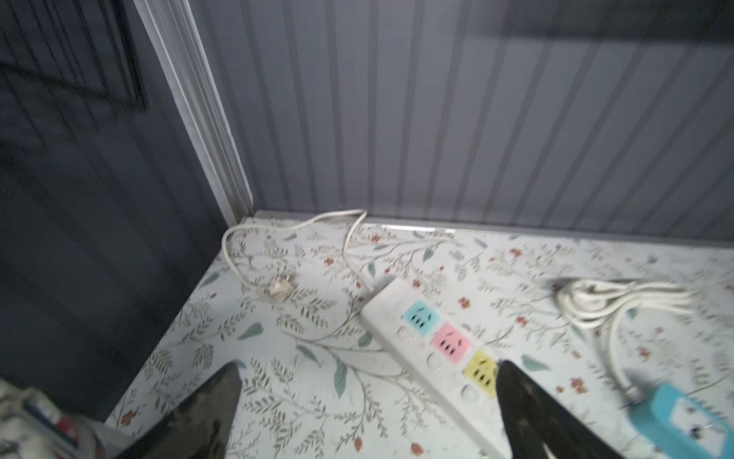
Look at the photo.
From the viewpoint of someone looking back toward the camera, is the white power strip at (449, 364) right of the blue power strip at (661, 421)?
=> yes
If the white power strip at (449, 364) is going to bump into the blue power strip at (661, 421) by moving sideways, it has to move which way in the picture, right or left?
=> right
